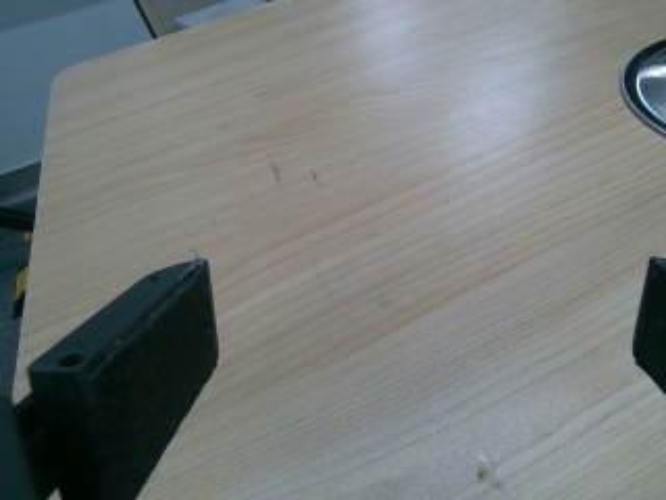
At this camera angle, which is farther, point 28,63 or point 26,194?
point 26,194

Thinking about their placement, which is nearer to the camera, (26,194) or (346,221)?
(346,221)

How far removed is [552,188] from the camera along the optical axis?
22.7 centimetres

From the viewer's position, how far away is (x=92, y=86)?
41.8 centimetres

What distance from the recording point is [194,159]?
31.1 cm

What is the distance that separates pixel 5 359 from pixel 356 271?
46.25 inches

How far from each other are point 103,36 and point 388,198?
1.293 m

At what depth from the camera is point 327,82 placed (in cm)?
34.4

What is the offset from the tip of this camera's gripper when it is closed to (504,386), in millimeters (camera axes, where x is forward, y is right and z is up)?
(55, 46, -45)

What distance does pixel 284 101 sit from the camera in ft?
1.109

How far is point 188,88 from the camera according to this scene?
38.0cm

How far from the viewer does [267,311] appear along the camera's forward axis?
216mm

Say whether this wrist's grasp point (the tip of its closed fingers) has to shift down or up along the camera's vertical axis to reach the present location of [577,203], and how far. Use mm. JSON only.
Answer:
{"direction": "up", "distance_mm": 31}

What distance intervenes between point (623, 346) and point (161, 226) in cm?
24.4

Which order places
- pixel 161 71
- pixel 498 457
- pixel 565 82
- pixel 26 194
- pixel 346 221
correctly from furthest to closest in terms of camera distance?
pixel 26 194 → pixel 161 71 → pixel 565 82 → pixel 346 221 → pixel 498 457

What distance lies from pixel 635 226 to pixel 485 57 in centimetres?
18.2

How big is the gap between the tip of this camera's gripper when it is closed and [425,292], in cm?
9.4

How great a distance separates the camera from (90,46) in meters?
1.247

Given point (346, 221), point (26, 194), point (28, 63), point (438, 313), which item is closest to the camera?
point (438, 313)

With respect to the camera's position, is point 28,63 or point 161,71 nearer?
point 161,71

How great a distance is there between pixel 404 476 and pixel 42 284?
22.0 cm

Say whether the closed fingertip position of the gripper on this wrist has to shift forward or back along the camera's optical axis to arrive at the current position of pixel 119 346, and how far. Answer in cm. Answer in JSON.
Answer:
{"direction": "back", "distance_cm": 4.4}

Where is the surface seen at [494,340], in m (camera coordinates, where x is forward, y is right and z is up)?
(0.181, 0.067, -0.037)

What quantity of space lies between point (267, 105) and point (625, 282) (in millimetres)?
262

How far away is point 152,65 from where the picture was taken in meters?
0.424

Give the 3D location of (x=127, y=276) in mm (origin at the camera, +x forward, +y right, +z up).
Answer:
(252, -109, -14)

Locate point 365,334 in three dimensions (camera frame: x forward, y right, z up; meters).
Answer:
(0.197, 0.014, -0.037)
